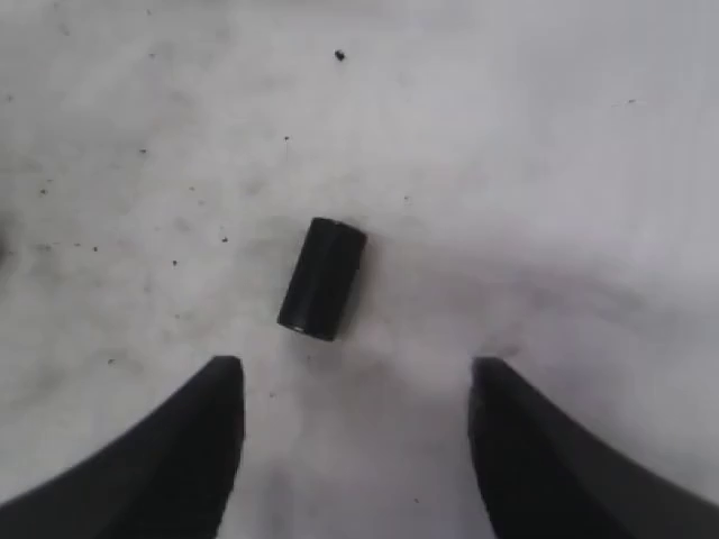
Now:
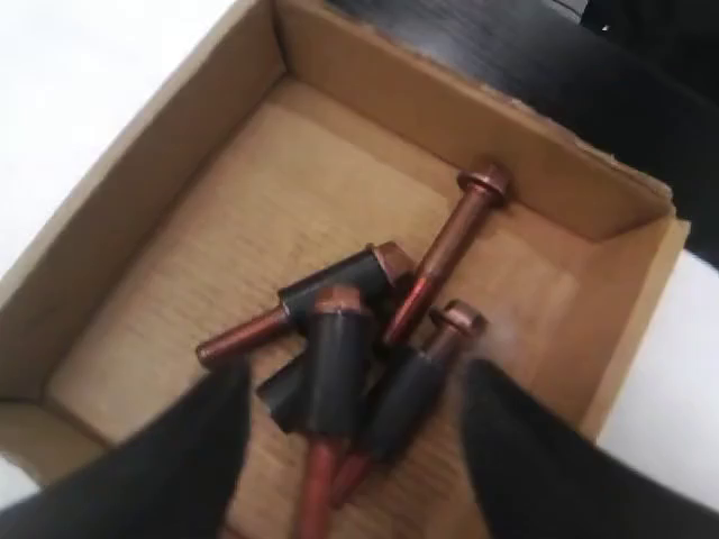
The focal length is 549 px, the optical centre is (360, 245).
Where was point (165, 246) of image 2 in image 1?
out of view
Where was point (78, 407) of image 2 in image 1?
out of view
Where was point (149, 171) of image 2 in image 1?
out of view
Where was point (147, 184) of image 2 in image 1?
out of view
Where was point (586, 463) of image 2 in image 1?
on the gripper
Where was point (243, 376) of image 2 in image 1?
on the gripper
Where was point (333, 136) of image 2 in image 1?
out of view
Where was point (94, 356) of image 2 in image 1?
out of view
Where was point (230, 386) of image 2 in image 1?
on the gripper
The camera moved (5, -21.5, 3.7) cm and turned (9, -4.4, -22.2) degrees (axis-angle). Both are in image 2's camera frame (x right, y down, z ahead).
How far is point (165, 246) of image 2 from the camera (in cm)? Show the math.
Match in image 1: out of view, so can't triangulate
Depth ≈ 21.1 cm
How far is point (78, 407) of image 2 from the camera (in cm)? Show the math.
Match in image 1: out of view, so can't triangulate
Depth ≈ 19.4 cm
